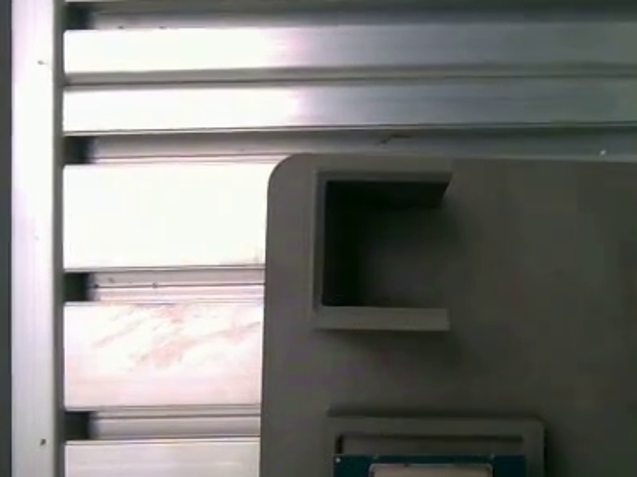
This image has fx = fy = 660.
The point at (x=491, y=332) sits 178 millimetres from the camera.
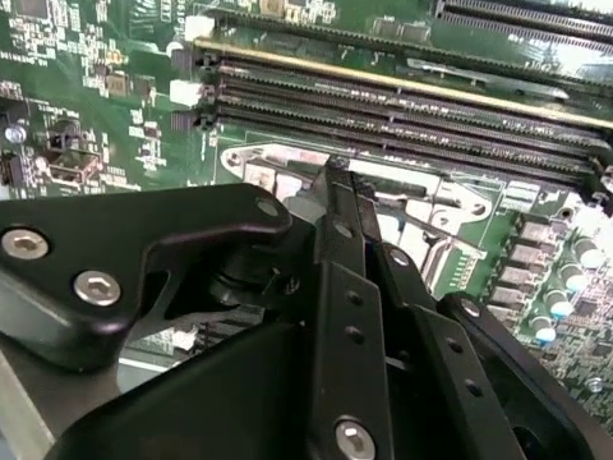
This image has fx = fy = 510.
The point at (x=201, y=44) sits 138 millimetres from the camera.
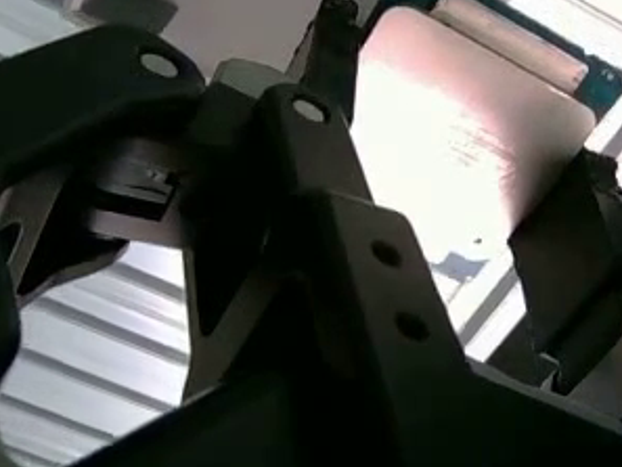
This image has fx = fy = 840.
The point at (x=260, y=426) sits 73 millimetres from the camera.
